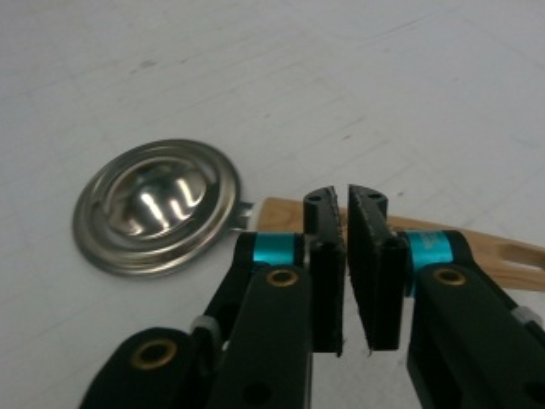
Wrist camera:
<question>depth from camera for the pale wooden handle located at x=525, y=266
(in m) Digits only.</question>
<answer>0.133</answer>
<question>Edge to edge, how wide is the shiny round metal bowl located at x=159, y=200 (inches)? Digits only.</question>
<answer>2.8</answer>
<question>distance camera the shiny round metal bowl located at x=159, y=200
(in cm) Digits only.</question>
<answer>16.1</answer>
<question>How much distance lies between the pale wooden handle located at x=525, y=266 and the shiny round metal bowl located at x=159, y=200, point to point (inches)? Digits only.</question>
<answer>5.8</answer>
